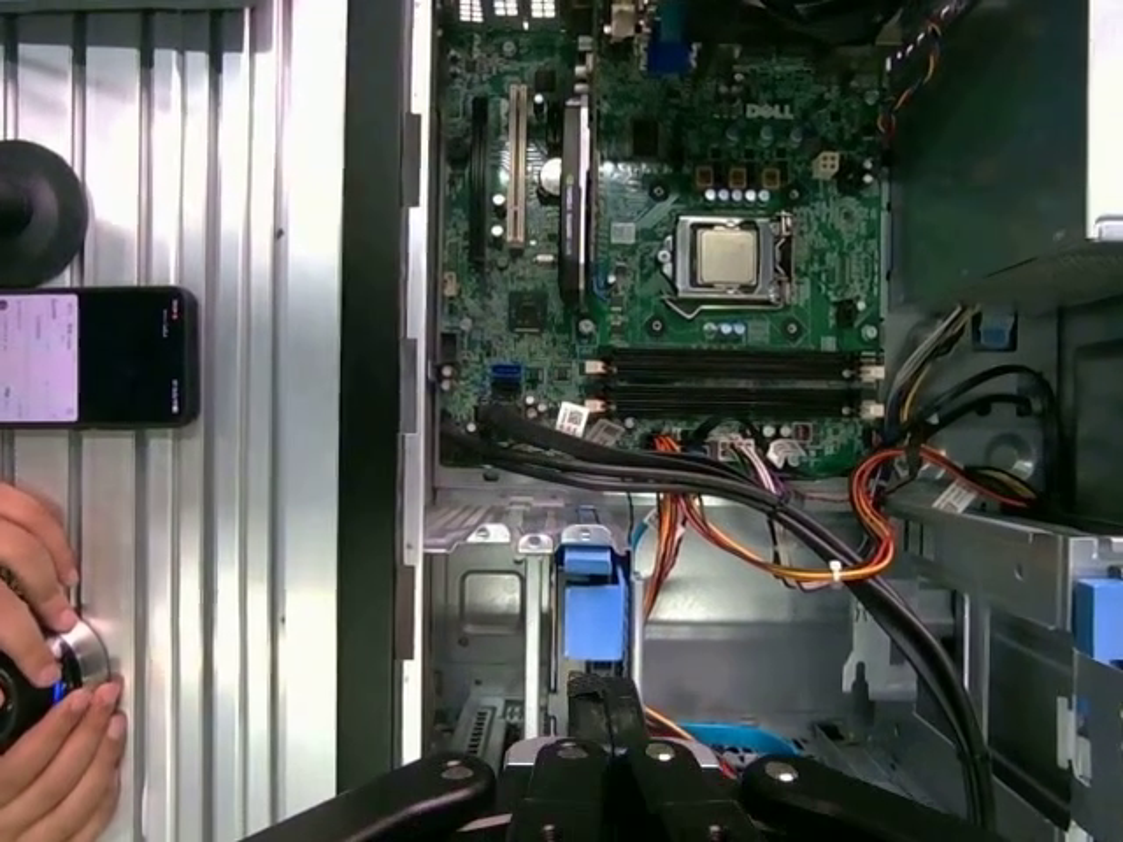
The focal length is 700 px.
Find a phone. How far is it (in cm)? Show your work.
Pixel: (95, 355)
Edge pixels: (100, 288), (100, 427)
Span in pixels = 427 - 288 = 139 px
Physical span ~ 7.8 cm
Depth = focal length * physical span / span in pixels = 700 * 7.8 / 139 = 39.3 cm
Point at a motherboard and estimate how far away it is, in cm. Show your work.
Pixel: (664, 200)
Edge pixels: (440, 228), (882, 244)
Span in pixels = sqrt((882 - 440)**2 + (244 - 228)**2) = 442 px
Physical span ~ 24.5 cm
Depth = focal length * physical span / span in pixels = 700 * 24.5 / 442 = 38.8 cm
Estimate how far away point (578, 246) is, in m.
0.314
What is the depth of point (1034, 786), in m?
0.321
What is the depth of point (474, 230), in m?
0.377
